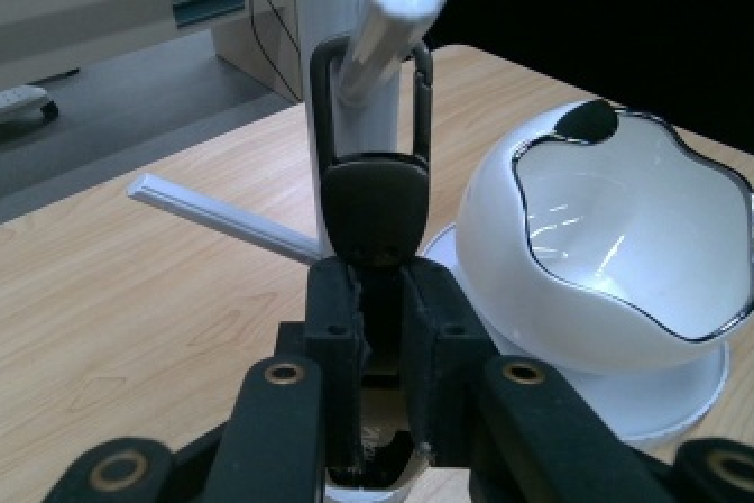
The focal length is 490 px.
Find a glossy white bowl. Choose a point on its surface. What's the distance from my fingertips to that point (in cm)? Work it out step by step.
Where the fingertips would meet: pixel (367, 302), depth ~ 11.4 cm
Glossy white bowl: pixel (607, 232), depth ~ 27.1 cm
Forward = object depth - fingertip depth = 27.1 - 11.4 = 15.7 cm
Right of the fingertips ~ 14.7 cm
Down from the fingertips ~ -2.8 cm
Total distance = sqrt(forward**2 + right**2 + down**2) = sqrt(15.7**2 + 14.7**2 + (-2.8)**2) = 21.7 cm
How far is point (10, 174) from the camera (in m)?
1.44
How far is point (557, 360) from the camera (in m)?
0.22
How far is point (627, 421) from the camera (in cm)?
22.7
